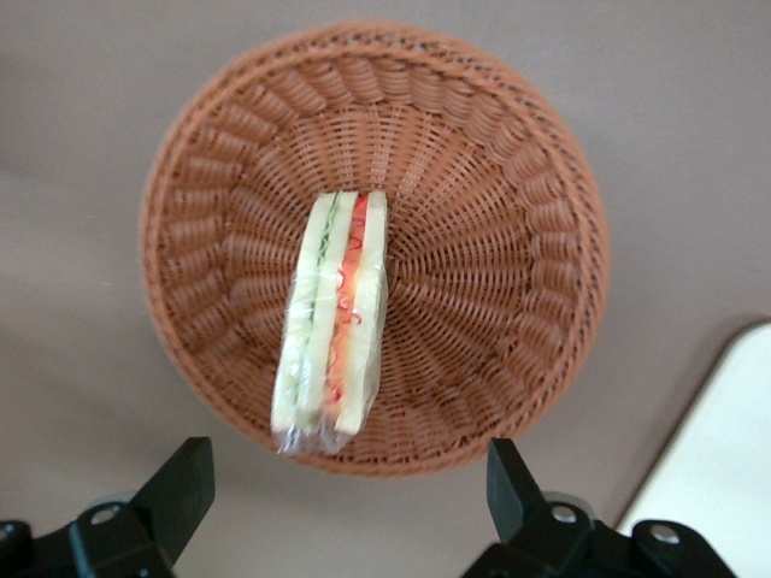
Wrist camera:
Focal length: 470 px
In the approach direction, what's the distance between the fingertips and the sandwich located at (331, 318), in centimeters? 10.4
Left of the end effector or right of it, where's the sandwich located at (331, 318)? left
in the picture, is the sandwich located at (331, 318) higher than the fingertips yes
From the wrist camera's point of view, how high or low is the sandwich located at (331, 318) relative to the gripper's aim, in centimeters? up: 2.2
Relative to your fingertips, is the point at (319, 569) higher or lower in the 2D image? lower
